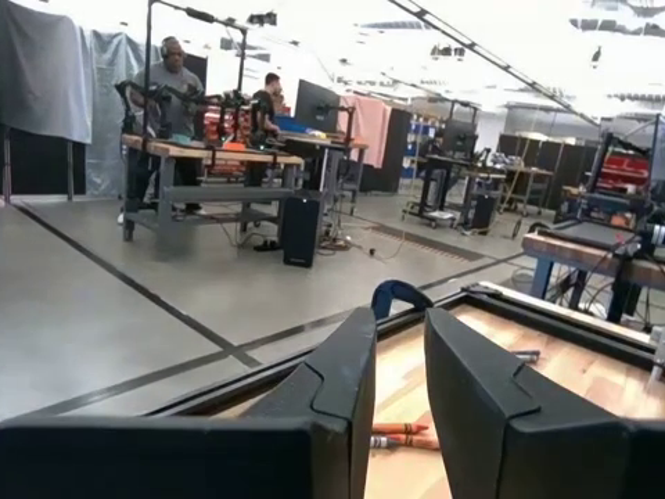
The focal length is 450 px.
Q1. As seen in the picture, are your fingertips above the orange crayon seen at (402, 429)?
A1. yes

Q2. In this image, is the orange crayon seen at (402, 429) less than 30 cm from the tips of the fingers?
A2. no

